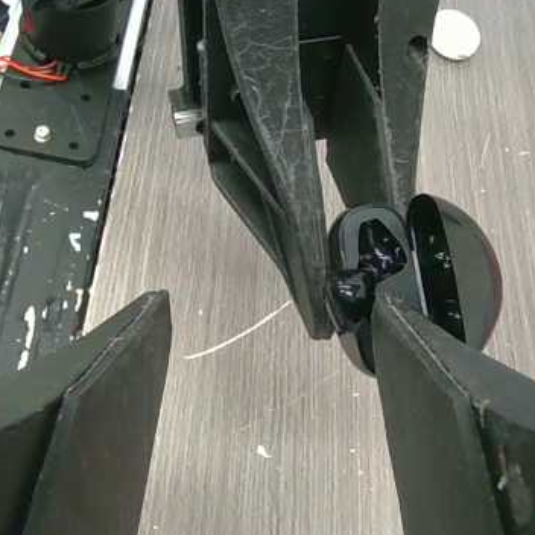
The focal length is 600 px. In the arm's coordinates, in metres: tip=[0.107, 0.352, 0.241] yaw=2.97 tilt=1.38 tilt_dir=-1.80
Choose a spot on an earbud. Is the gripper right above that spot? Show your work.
Earbud: pixel (351, 292)
Spot straight below the gripper: (157, 444)
Gap right in the image ≈ 0.024 m
Gap up in the image ≈ 0.007 m
Image right, in the arm's axes = (cos(yaw), sin(yaw)) = (cos(2.97), sin(2.97)) = (-0.985, 0.171)
Image up, in the arm's axes = (-sin(yaw), cos(yaw)) = (-0.171, -0.985)
Move = gap right × image right + gap up × image up = 0.024 × (-0.985, 0.171) + 0.007 × (-0.171, -0.985) = (-0.025, -0.003) m
Goal = tip + move = (0.107, 0.352) + (-0.025, -0.003) = (0.082, 0.349) m
Length of the move = √((-0.025)² + (-0.003)²) = 0.025 m
Lined up (within 0.02 m)? 0.025 ≥ 0.02, so no
